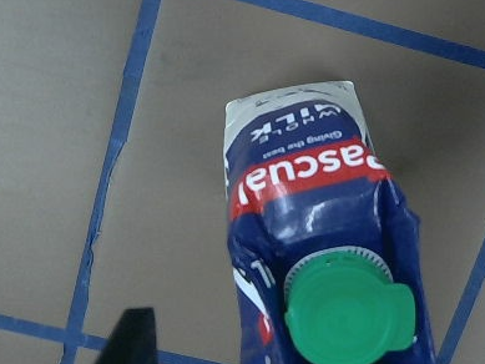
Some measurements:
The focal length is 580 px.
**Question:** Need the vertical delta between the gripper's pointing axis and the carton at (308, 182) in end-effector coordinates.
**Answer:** 3.5 cm up

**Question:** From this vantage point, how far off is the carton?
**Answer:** 17.2 cm

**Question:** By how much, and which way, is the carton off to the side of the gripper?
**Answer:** 0.5 cm to the left

